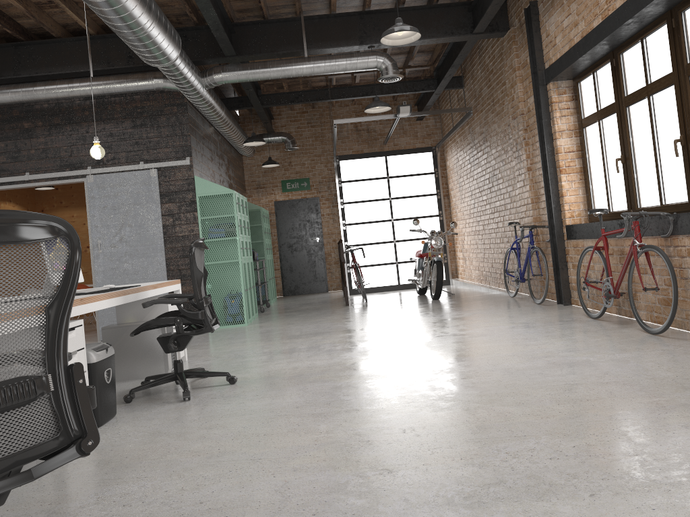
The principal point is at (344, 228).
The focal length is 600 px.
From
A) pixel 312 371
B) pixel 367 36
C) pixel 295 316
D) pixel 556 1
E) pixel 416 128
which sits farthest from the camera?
pixel 416 128

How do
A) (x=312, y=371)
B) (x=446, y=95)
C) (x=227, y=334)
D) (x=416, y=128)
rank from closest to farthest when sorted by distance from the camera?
(x=312, y=371) < (x=227, y=334) < (x=446, y=95) < (x=416, y=128)

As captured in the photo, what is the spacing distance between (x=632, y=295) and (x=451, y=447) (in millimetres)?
3060

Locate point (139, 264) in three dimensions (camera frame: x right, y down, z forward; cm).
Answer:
(-275, 48, 801)

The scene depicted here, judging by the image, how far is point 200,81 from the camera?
7.53m

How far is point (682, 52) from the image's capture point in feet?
15.5

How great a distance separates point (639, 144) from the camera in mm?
5539

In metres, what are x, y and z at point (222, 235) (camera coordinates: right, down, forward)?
(-1.65, 0.09, 8.07)

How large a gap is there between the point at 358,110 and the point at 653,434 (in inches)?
447

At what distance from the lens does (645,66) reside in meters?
5.30

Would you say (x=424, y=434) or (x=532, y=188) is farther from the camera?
(x=532, y=188)

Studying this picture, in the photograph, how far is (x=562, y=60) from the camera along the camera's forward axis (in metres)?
6.39

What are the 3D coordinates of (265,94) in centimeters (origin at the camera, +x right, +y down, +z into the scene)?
(-142, -240, 1069)

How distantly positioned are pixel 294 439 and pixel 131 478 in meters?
0.75

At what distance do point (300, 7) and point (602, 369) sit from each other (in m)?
5.91

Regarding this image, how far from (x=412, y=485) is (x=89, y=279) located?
12246 mm

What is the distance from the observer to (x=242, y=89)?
38.7 feet

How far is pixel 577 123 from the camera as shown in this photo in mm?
6801

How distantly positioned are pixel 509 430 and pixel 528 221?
549 cm

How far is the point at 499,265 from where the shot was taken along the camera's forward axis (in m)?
9.64

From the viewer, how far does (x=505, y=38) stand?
8.05 m

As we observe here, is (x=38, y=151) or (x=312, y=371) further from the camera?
(x=38, y=151)
